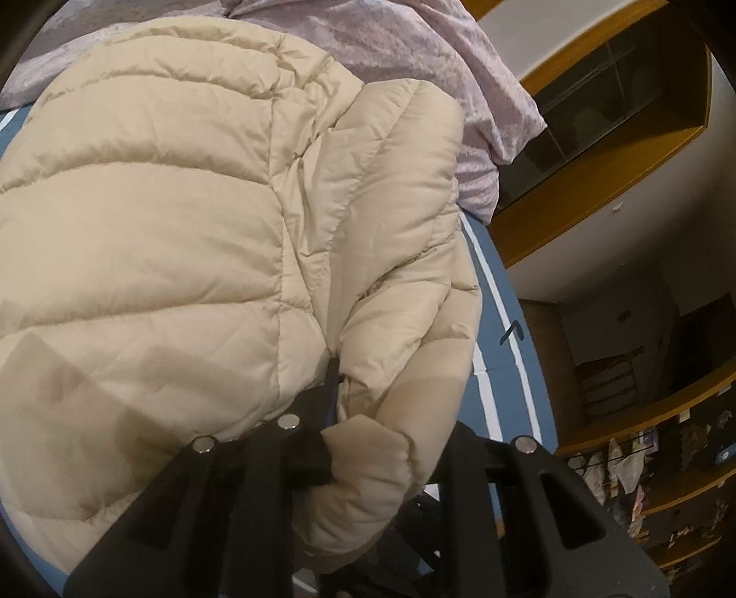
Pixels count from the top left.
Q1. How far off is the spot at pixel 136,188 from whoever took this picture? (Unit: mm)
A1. 84 mm.

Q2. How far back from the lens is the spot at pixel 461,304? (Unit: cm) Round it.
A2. 11 cm.

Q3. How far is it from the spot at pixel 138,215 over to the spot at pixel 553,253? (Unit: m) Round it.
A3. 1.85 m.

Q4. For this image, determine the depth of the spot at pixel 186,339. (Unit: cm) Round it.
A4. 9 cm.

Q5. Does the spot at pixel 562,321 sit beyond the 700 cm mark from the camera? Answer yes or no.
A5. No.

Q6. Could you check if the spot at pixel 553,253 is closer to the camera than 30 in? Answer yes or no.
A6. No.

